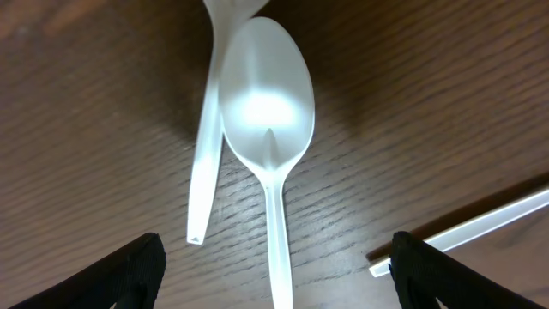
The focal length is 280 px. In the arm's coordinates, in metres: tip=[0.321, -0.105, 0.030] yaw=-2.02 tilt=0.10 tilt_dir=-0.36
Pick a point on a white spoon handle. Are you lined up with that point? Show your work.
White spoon handle: at (277, 239)
Where the gripper would land: (272, 197)
Offset right in the image ≈ 0.002 m
Offset up in the image ≈ -0.026 m
Image right, in the arm's axes = (cos(yaw), sin(yaw)) = (cos(-2.02), sin(-2.02)) = (-0.434, -0.901)
Image up, in the arm's axes = (-sin(yaw), cos(yaw)) = (0.901, -0.434)
Move = offset right * image right + offset up * image up = 0.002 * (-0.434, -0.901) + (-0.026) * (0.901, -0.434) = (-0.024, 0.009) m
New position = tip + move = (0.321, -0.105) + (-0.024, 0.009) = (0.297, -0.096) m
Length of the move = sqrt((-0.024)^2 + 0.009^2) = 0.026 m
Lined up (within 0.02 m)? 0.026 >= 0.02, so no
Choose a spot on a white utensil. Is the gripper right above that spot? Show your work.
White utensil: at (232, 21)
Where the gripper would land: (272, 197)
Offset right in the image ≈ -0.016 m
Offset up in the image ≈ 0.078 m
Image right, in the arm's axes = (cos(yaw), sin(yaw)) = (cos(-2.02), sin(-2.02)) = (-0.434, -0.901)
Image up, in the arm's axes = (-sin(yaw), cos(yaw)) = (0.901, -0.434)
Move = offset right * image right + offset up * image up = -0.016 * (-0.434, -0.901) + 0.078 * (0.901, -0.434) = (0.077, -0.019) m
New position = tip + move = (0.321, -0.105) + (0.077, -0.019) = (0.398, -0.124) m
Length of the move = sqrt(0.077^2 + (-0.019)^2) = 0.079 m
Lined up (within 0.02 m)? 0.079 >= 0.02, so no
